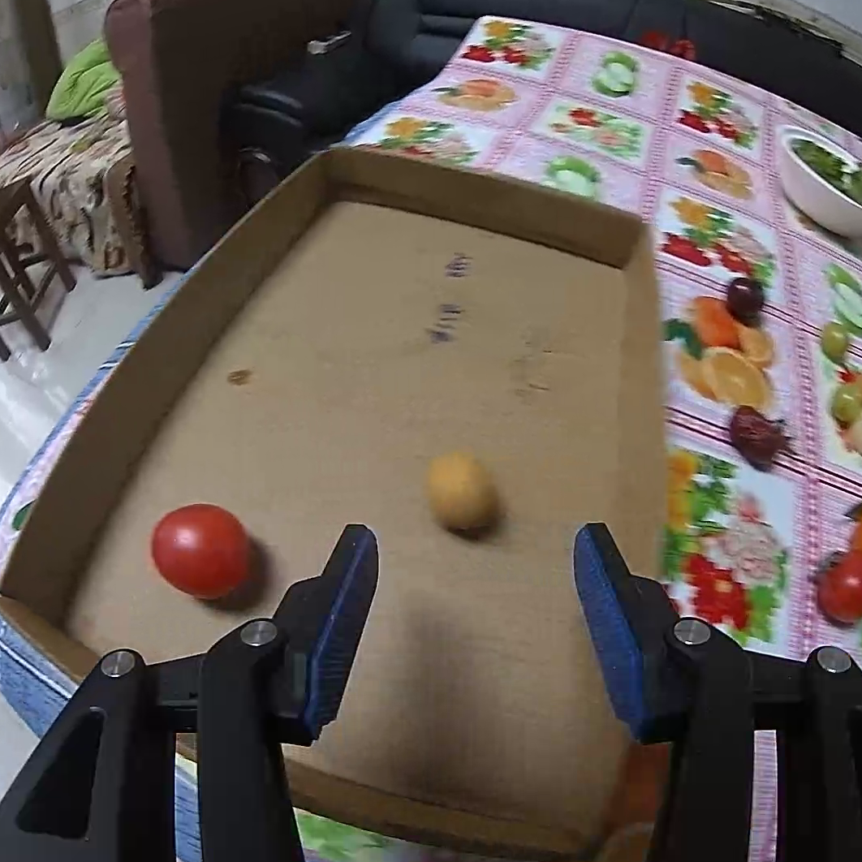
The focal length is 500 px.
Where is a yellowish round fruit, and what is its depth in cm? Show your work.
Location: (463, 492)
Edges: (428, 507), (497, 487)
Size in pixels = √((497 − 428)² + (507 − 487)²) = 72 px
Actual size ≈ 2.4 cm
Distance = focal length × actual size ÷ size in pixels = 500 × 2.4 ÷ 72 = 16.7 cm
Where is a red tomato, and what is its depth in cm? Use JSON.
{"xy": [201, 550], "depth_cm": 13.7}
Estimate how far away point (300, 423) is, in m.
0.20
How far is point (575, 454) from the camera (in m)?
0.21
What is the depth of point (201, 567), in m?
0.14
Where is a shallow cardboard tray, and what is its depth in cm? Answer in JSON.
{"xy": [378, 329], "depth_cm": 23.3}
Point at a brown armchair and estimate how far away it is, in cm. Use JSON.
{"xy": [216, 62], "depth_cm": 93.3}
